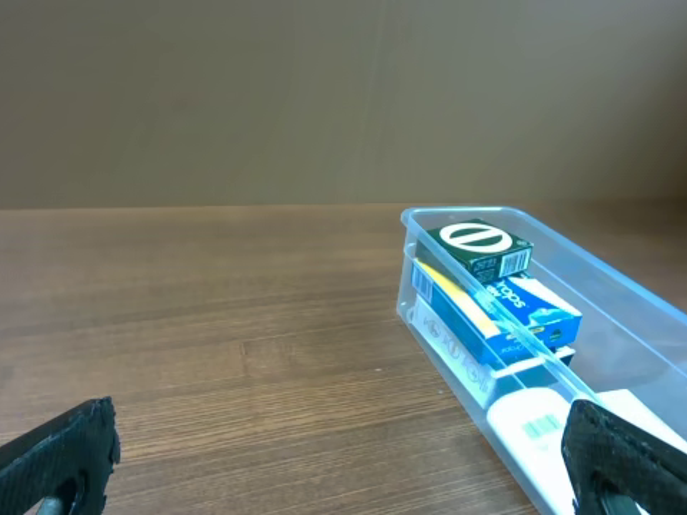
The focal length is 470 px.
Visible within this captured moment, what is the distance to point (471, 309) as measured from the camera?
33.3 centimetres

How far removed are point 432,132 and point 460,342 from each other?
0.393 m

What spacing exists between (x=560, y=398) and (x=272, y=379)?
19.6cm

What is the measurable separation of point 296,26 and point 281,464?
46.0 centimetres

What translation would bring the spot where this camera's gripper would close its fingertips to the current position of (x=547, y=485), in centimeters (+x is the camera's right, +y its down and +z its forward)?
(11.9, 9.8, 17.1)

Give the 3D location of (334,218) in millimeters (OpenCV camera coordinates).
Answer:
(-13, -52, 618)

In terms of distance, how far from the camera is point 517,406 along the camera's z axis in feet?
0.962

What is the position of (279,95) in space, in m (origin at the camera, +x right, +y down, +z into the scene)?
(-0.077, -0.196, 0.561)

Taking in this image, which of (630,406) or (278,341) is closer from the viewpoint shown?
(630,406)

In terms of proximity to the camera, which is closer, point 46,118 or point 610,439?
point 610,439

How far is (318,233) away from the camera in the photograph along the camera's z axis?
569mm

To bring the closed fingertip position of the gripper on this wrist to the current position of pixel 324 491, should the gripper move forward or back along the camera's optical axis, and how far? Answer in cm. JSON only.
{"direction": "forward", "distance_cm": 17.8}

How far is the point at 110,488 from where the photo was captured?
259mm

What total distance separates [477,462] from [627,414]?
0.108 metres

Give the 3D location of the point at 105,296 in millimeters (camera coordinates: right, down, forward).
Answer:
(-211, 35, 409)

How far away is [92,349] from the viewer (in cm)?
35.1

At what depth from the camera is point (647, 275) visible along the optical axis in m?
0.584

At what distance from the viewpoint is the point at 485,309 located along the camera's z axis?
329 millimetres

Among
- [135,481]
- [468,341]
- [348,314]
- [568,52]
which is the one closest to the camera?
[135,481]

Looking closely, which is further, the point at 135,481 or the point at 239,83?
the point at 239,83

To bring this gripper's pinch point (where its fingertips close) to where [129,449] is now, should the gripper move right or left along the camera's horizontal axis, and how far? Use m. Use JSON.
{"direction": "left", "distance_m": 0.130}

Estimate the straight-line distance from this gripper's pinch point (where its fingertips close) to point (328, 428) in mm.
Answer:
234

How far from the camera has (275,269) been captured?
486mm

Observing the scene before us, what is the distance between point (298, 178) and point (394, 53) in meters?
0.198

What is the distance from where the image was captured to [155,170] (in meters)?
0.560

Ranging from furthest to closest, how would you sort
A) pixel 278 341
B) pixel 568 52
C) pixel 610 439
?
pixel 568 52, pixel 278 341, pixel 610 439

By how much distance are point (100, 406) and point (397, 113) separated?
58.8 cm
